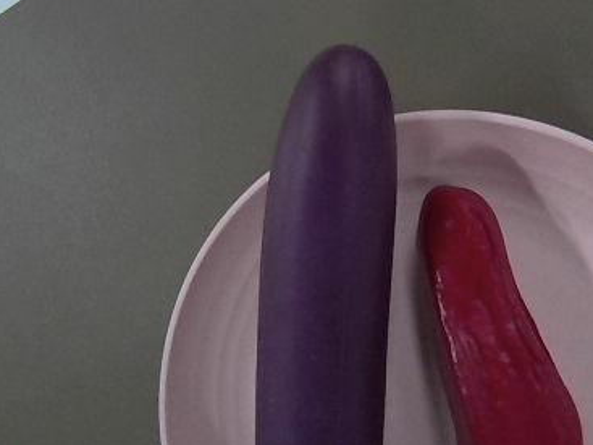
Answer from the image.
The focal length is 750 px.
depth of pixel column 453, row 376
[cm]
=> Roughly 23.9 cm.
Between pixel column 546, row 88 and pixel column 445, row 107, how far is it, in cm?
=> Roughly 3.5 cm.
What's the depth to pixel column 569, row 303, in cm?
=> Roughly 24.6 cm.
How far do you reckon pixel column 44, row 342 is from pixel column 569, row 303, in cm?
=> Roughly 21.8 cm.
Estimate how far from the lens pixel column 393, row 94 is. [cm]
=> Roughly 27.3 cm.
